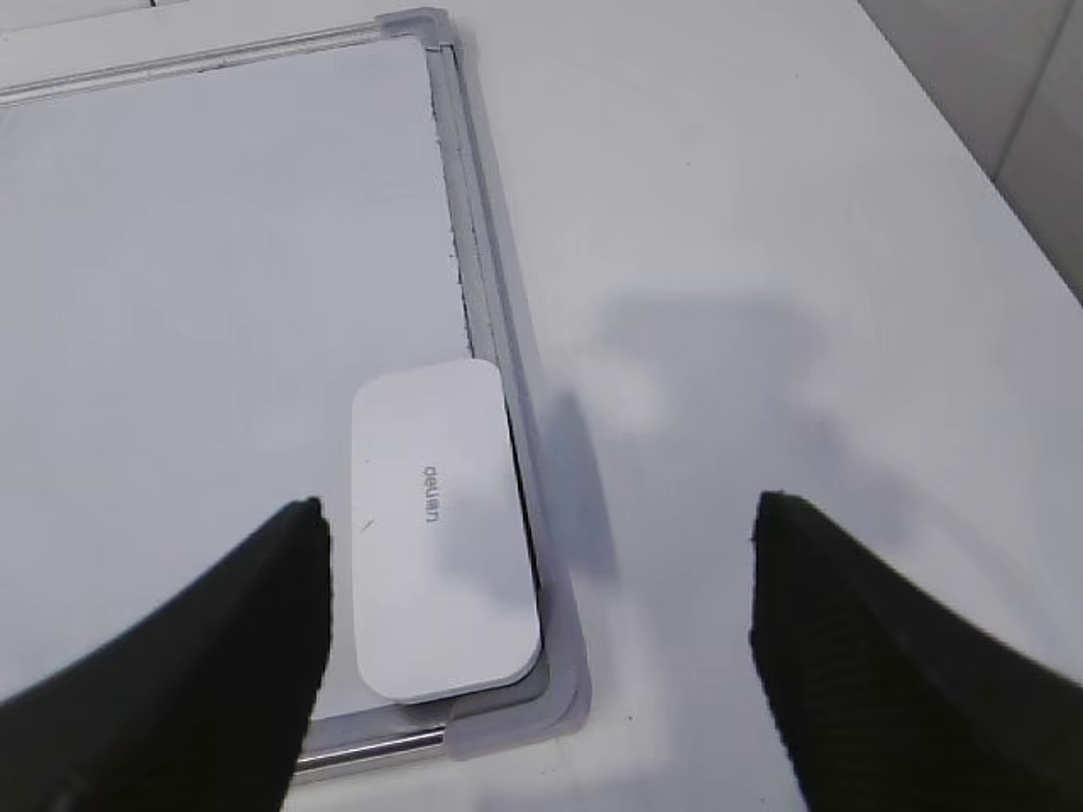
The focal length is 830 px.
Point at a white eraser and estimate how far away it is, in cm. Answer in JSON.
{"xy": [437, 526], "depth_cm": 29.3}
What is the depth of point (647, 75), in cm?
49.9
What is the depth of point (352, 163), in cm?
46.8
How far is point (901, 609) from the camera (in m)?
0.09
